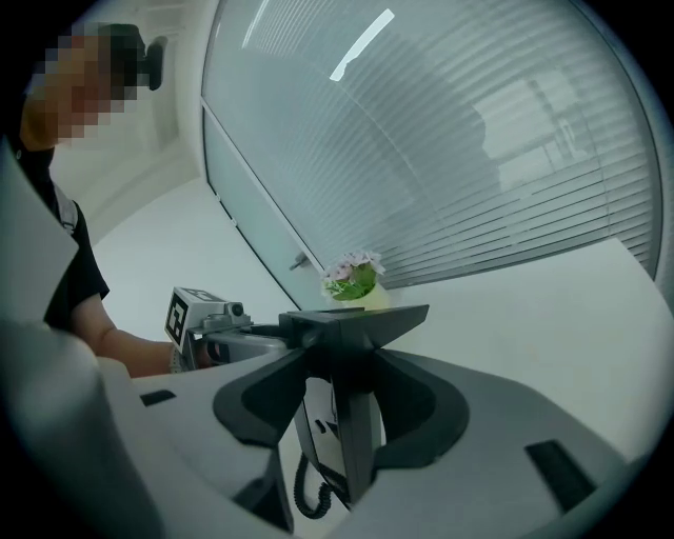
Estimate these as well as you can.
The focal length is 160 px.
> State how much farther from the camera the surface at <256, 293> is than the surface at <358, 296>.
Behind the surface at <358, 296>, at a greater camera distance, sits the surface at <256, 293>, by 1.022 m.
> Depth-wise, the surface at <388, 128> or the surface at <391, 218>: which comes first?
Comparing the surface at <388, 128> and the surface at <391, 218>, the smaller distance from the camera belongs to the surface at <388, 128>.
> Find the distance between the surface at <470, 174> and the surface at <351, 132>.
Measured in 3D, the distance from the surface at <470, 174> to the surface at <351, 132> is 0.293 m.
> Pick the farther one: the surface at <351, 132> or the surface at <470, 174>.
Measured from the camera, the farther of the surface at <351, 132> and the surface at <470, 174> is the surface at <351, 132>.
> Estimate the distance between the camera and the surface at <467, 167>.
Measured from the camera, the surface at <467, 167> is 0.233 m away.
